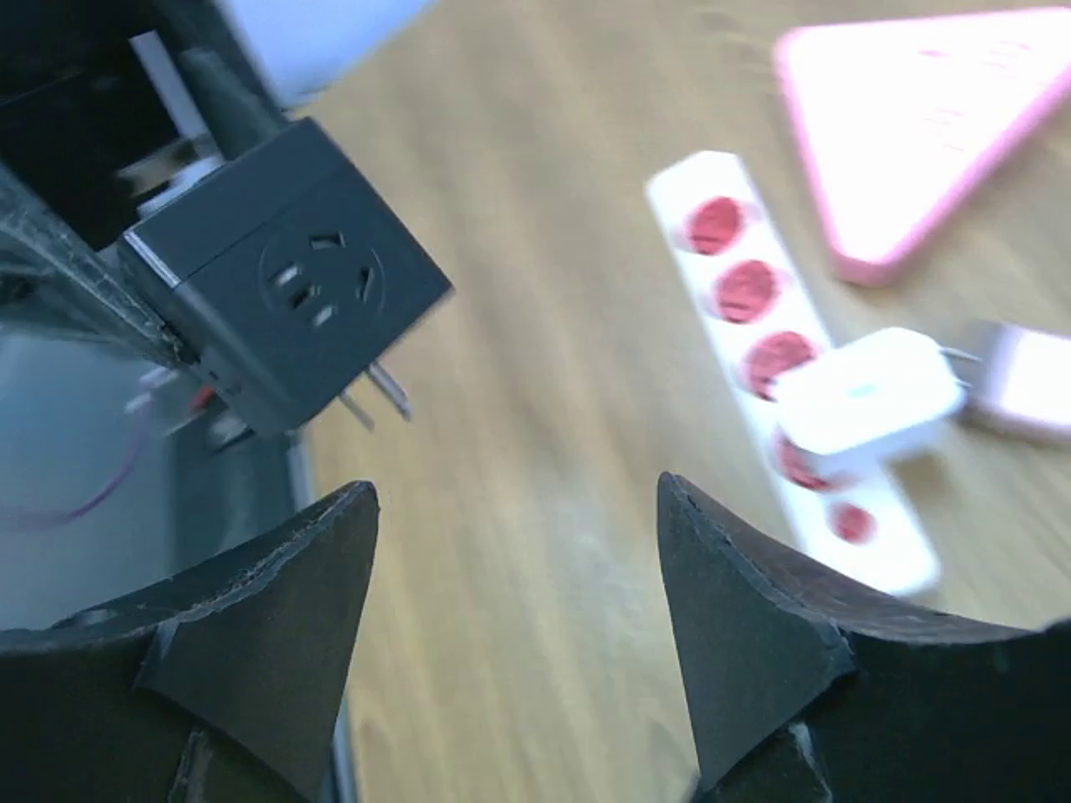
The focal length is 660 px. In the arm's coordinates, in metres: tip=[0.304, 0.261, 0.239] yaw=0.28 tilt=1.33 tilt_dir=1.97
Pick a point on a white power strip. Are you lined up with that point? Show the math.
White power strip: at (857, 526)
Spot straight below the gripper: (720, 607)
Offset right in the picture: about 0.069 m
Offset up in the picture: about 0.025 m
Picture right, in the arm's axes = (cos(yaw), sin(yaw)) = (cos(0.28), sin(0.28)) = (0.961, 0.276)
Picture up, in the arm's axes = (-sin(yaw), cos(yaw)) = (-0.276, 0.961)
Move = offset right * picture right + offset up * picture up = 0.069 * (0.961, 0.276) + 0.025 * (-0.276, 0.961) = (0.059, 0.043) m
New position = tip + move = (0.304, 0.261) + (0.059, 0.043) = (0.363, 0.304) m
Length of the move = sqrt(0.059^2 + 0.043^2) = 0.073 m
Lined up (within 0.02 m)? 0.073 >= 0.02, so no
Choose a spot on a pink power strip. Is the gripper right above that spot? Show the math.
Pink power strip: at (906, 107)
Spot straight below the gripper: (720, 607)
Offset right in the picture: about 0.129 m
Offset up in the picture: about 0.219 m
Picture right, in the arm's axes = (cos(yaw), sin(yaw)) = (cos(0.28), sin(0.28)) = (0.961, 0.276)
Picture up, in the arm's axes = (-sin(yaw), cos(yaw)) = (-0.276, 0.961)
Move = offset right * picture right + offset up * picture up = 0.129 * (0.961, 0.276) + 0.219 * (-0.276, 0.961) = (0.064, 0.246) m
New position = tip + move = (0.304, 0.261) + (0.064, 0.246) = (0.368, 0.507) m
Length of the move = sqrt(0.064^2 + 0.246^2) = 0.254 m
Lined up (within 0.02 m)? 0.254 >= 0.02, so no
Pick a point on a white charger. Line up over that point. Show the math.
White charger: at (867, 405)
Spot straight below the gripper: (720, 607)
Offset right in the picture: about 0.080 m
Offset up in the picture: about 0.053 m
Picture right, in the arm's axes = (cos(yaw), sin(yaw)) = (cos(0.28), sin(0.28)) = (0.961, 0.276)
Picture up, in the arm's axes = (-sin(yaw), cos(yaw)) = (-0.276, 0.961)
Move = offset right * picture right + offset up * picture up = 0.080 * (0.961, 0.276) + 0.053 * (-0.276, 0.961) = (0.062, 0.073) m
New position = tip + move = (0.304, 0.261) + (0.062, 0.073) = (0.366, 0.334) m
Length of the move = sqrt(0.062^2 + 0.073^2) = 0.096 m
Lined up to begin with (within 0.02 m)? 0.096 >= 0.02, so no
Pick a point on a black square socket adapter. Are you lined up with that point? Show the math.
Black square socket adapter: at (280, 268)
Spot straight below the gripper: (720, 607)
Offset right in the picture: about -0.046 m
Offset up in the picture: about 0.053 m
Picture right, in the arm's axes = (cos(yaw), sin(yaw)) = (cos(0.28), sin(0.28)) = (0.961, 0.276)
Picture up, in the arm's axes = (-sin(yaw), cos(yaw)) = (-0.276, 0.961)
Move = offset right * picture right + offset up * picture up = -0.046 * (0.961, 0.276) + 0.053 * (-0.276, 0.961) = (-0.059, 0.038) m
New position = tip + move = (0.304, 0.261) + (-0.059, 0.038) = (0.245, 0.299) m
Length of the move = sqrt((-0.059)^2 + 0.038^2) = 0.070 m
Lined up (within 0.02 m)? 0.070 >= 0.02, so no
